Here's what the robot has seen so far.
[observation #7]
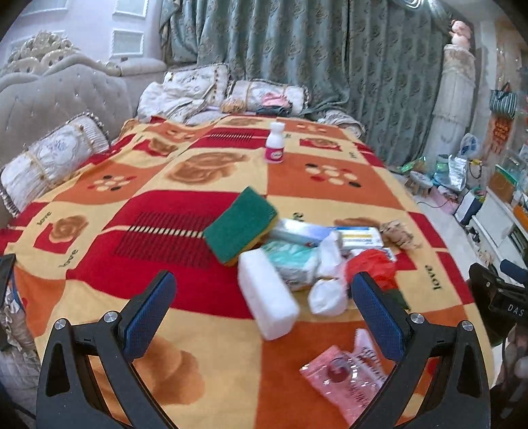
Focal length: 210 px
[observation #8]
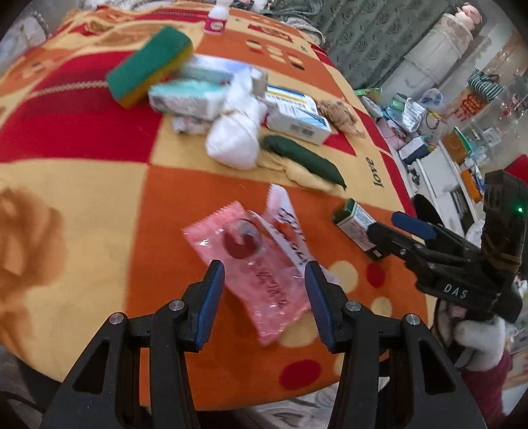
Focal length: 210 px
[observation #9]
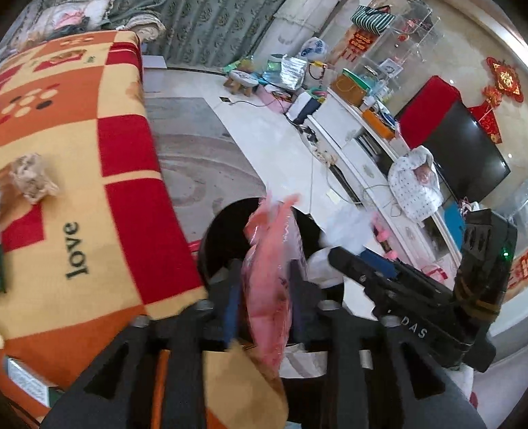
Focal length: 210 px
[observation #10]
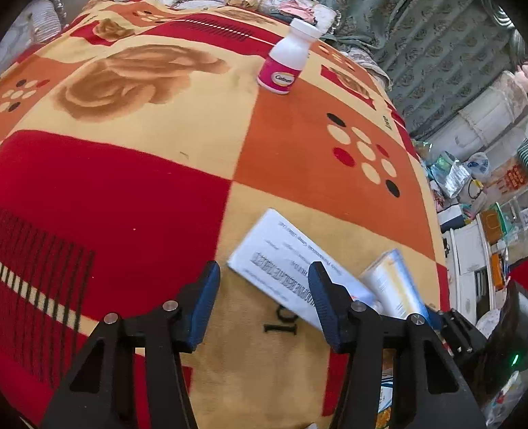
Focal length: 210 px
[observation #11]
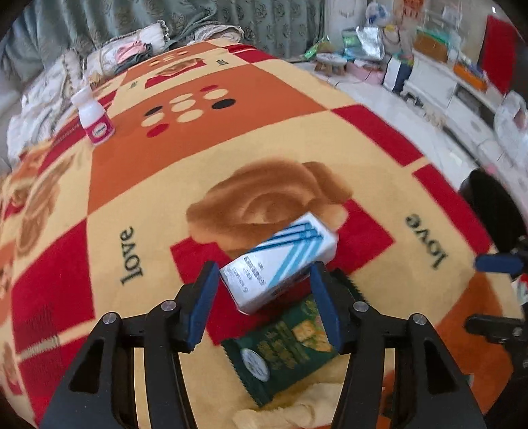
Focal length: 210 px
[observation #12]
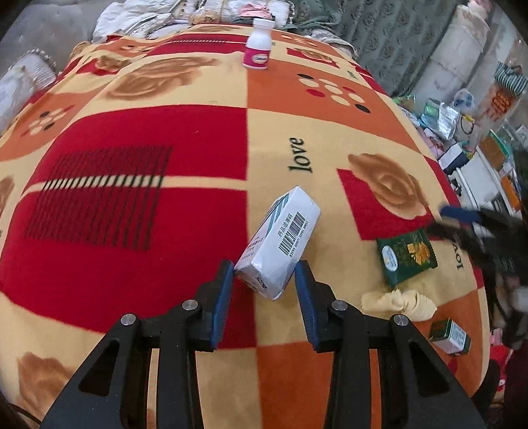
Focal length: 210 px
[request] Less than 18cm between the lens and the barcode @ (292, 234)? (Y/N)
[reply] Y.
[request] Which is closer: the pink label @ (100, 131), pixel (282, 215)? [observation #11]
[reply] The nearer one is pixel (282, 215).
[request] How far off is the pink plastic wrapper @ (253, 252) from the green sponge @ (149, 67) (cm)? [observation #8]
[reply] About 20.4cm.
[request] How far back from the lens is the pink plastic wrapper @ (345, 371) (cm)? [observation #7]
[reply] Maybe 14.9cm.
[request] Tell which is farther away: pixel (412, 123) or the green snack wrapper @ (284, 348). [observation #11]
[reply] It's pixel (412, 123).
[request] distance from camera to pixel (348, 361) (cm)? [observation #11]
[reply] About 10.6cm from the camera.
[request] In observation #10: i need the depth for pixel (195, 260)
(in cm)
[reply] Looks like 12.6cm.
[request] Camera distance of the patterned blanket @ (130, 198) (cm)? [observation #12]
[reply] Looks like 15.2cm.
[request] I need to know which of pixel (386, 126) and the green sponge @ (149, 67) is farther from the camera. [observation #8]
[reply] My answer is pixel (386, 126).
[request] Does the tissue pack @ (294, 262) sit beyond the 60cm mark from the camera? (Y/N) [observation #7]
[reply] N.
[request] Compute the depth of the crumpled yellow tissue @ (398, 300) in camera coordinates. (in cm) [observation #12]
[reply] Approximately 13.5cm.
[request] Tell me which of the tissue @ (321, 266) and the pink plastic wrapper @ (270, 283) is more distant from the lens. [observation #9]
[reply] I'd go with the tissue.
